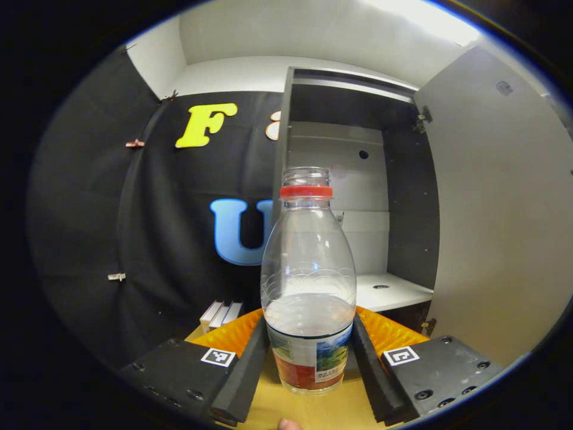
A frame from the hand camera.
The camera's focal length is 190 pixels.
The direct distance between the spot at pixel [258, 119] and the bottle at pixel [308, 286] works out to 38 inches.
By my estimate, the cabinet at pixel [346, 179] is 24 inches from the camera.
The segment joining the spot at pixel [324, 129] and the cabinet at pixel [346, 179] has a length of 9 inches.
The distance from the camera to the bottle at pixel [308, 286] comes out to 4 inches.
Of the two, the spot at pixel [324, 129] and the spot at pixel [341, 273], the one nearest the camera is the spot at pixel [341, 273].
Relative to the spot at pixel [367, 297], the spot at pixel [258, 119] is further back by 19 inches.
The distance between the lens and the spot at pixel [248, 246] is 29 inches.
In this image, the depth of the spot at pixel [257, 315] is roughly 5 inches.
